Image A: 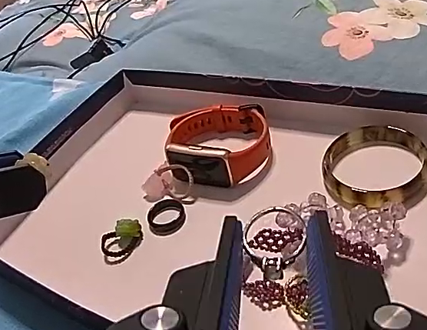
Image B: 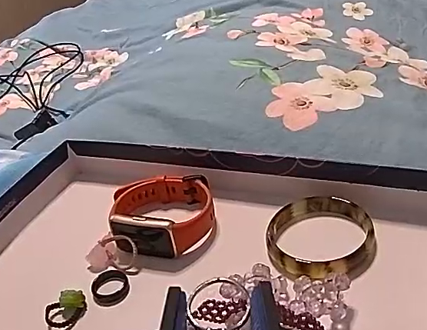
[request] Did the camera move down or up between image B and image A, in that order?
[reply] down
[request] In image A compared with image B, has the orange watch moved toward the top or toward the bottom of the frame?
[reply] toward the top
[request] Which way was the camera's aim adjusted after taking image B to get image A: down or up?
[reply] down
